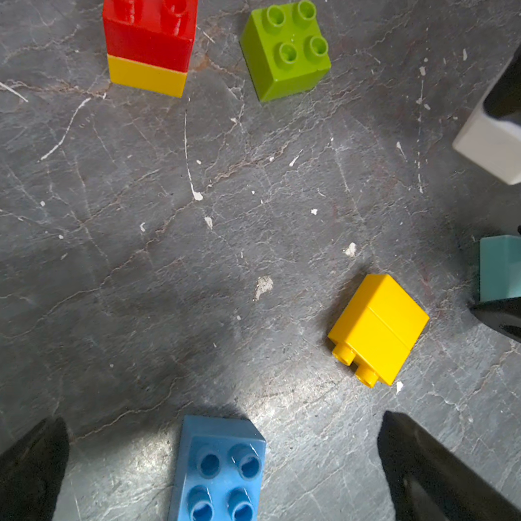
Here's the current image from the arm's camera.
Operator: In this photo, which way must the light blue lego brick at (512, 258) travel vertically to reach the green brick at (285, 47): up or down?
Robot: up
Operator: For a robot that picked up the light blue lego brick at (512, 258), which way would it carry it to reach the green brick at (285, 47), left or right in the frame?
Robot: left
